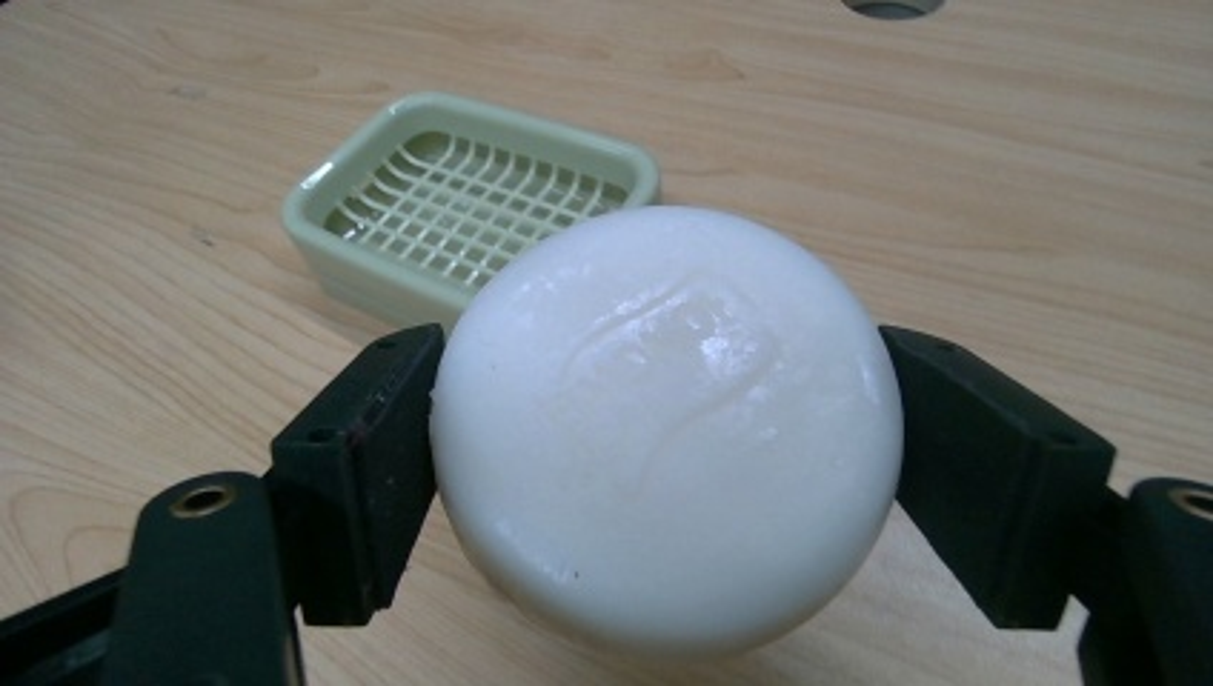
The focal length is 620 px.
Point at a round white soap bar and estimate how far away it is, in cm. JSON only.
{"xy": [668, 421], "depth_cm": 7.0}
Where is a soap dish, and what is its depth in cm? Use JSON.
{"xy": [462, 178], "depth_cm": 24.2}
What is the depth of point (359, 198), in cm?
23.5
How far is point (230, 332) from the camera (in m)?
0.231
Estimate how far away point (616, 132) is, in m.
0.271
